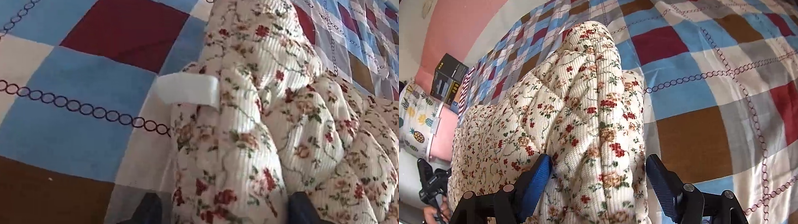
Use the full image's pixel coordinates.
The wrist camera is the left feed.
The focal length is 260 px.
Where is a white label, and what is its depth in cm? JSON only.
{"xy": [187, 89], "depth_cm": 10.2}
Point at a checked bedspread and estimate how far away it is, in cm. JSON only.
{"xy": [15, 51], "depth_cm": 11.8}
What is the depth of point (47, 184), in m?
0.108
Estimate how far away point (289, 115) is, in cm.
12.1
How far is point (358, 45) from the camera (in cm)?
43.0
